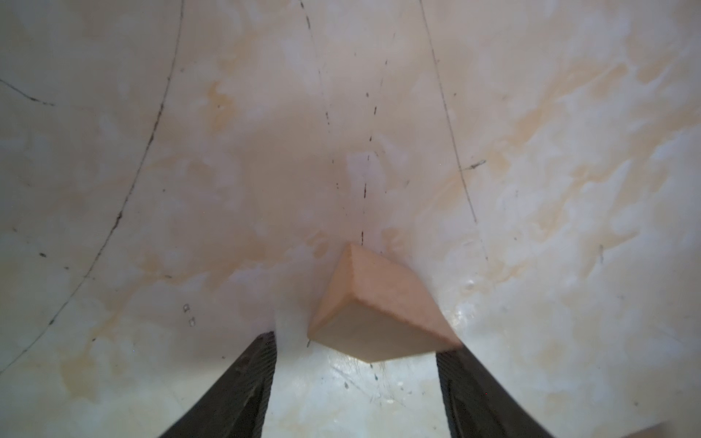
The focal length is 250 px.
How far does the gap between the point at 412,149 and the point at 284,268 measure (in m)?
0.061

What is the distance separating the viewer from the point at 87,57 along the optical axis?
0.255 feet

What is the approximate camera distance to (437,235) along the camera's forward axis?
0.091 m

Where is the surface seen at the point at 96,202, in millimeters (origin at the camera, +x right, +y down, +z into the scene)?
(-89, -3, 84)

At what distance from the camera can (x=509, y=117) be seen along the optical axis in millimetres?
86

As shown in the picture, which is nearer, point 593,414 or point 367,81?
point 367,81

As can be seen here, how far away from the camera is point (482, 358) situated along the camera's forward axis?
10.0cm

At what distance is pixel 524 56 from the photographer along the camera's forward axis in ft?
0.272

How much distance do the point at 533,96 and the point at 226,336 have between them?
13.9 centimetres

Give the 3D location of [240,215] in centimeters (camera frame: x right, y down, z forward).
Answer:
(-4.0, 0.2, 8.7)

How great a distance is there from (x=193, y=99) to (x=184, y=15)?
24 mm

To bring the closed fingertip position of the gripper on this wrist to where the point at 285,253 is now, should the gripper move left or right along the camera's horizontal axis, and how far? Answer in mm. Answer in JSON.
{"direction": "left", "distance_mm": 25}

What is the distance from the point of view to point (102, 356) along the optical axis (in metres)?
0.093

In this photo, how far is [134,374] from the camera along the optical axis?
3.73 inches

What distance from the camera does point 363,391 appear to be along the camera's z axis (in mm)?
100

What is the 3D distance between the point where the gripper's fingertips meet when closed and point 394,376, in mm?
22

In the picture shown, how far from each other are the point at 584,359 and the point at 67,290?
204 mm

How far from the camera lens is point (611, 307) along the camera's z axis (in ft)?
0.325

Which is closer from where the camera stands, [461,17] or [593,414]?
[461,17]

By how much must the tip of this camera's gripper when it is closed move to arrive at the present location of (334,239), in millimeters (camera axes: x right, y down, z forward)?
(-7, -40, -6)

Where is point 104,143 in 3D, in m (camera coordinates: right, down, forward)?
(-0.083, -0.021, 0.082)

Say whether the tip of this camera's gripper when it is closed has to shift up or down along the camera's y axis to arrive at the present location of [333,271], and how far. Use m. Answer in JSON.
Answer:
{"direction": "up", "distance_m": 0.029}

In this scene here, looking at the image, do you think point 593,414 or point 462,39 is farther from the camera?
point 593,414

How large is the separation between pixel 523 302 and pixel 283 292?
3.70 inches
